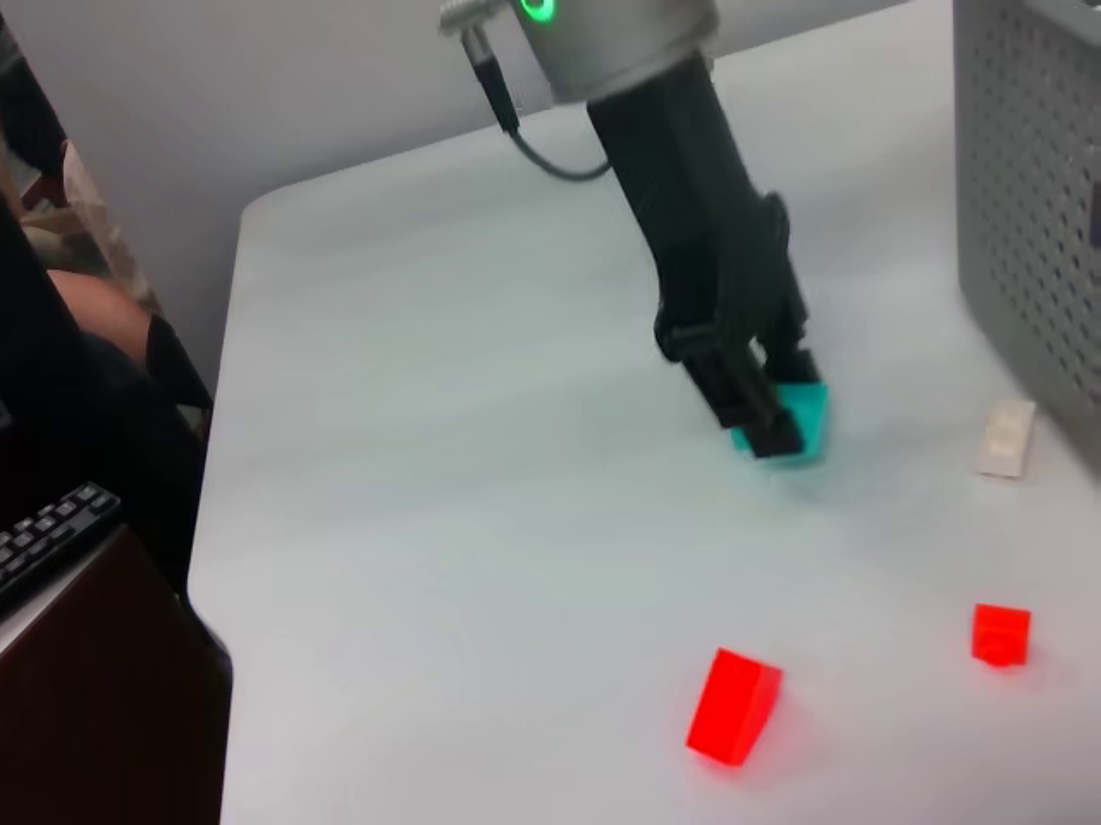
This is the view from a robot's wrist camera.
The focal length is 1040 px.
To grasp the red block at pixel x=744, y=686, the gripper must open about 2.1 cm.
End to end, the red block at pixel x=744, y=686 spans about 3.1 cm.
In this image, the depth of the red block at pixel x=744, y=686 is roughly 31.7 cm.
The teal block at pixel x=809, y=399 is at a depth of 39.9 cm.
